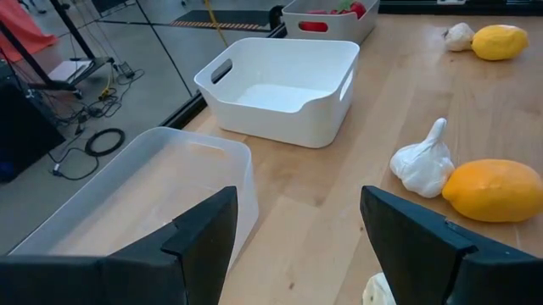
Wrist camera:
- Splitting the photo down the middle, which half would be wrong to throw away if the yellow lemon located at (493, 190) is needed, left or right?
= right
- In a left-right mirrored copy of this photo, which side shows the yellow lemon located at (493, 190), right or left?
= left
